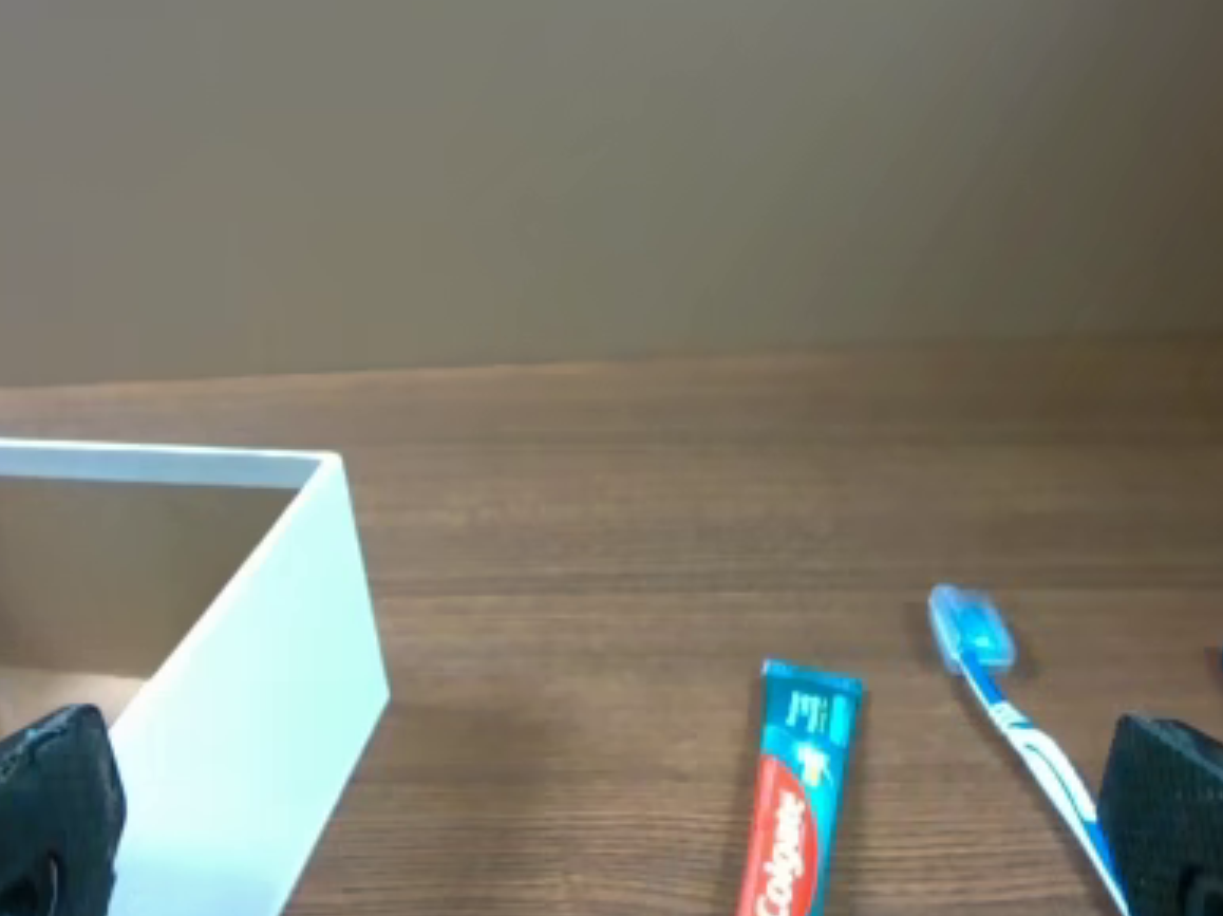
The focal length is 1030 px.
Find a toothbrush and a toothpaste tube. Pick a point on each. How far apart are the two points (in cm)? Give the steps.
Toothbrush: pixel (974, 638), depth ≈ 37.2 cm
Toothpaste tube: pixel (812, 698), depth ≈ 34.8 cm
Gap in the image plane ≈ 6.4 cm
Depth gap = 37.2 − 34.8 = 2.4 cm
Straight-line distance = √(gap in the image plane² + depth gap²) = √(6.4² + 2.4²) = 6.8 cm
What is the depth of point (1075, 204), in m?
0.597
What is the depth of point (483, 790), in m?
0.330
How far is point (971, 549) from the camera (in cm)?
43.7
